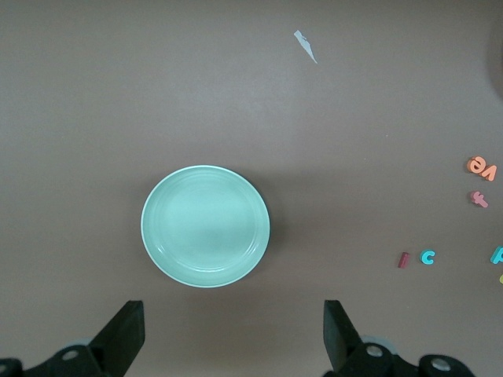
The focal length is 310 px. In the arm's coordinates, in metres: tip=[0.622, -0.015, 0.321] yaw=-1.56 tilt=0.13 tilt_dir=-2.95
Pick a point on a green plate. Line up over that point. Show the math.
Green plate: pixel (205, 217)
Spot straight below the gripper: (242, 188)
Offset right in the picture ≈ -0.060 m
Offset up in the picture ≈ -0.049 m
Picture right, in the arm's axes = (cos(yaw), sin(yaw)) = (cos(-1.56), sin(-1.56)) = (0.011, -1.000)
Picture up, in the arm's axes = (-sin(yaw), cos(yaw)) = (1.000, 0.011)
Move = offset right × picture right + offset up × picture up = -0.060 × (0.011, -1.000) + (-0.049) × (1.000, 0.011) = (-0.050, 0.059) m
Target = tip + move = (0.622, -0.015) + (-0.050, 0.059) = (0.572, 0.044) m
Length of the move = √((-0.050)² + 0.059²) = 0.077 m
Lined up to begin with (within 0.02 m)? 0.077 ≥ 0.02, so no
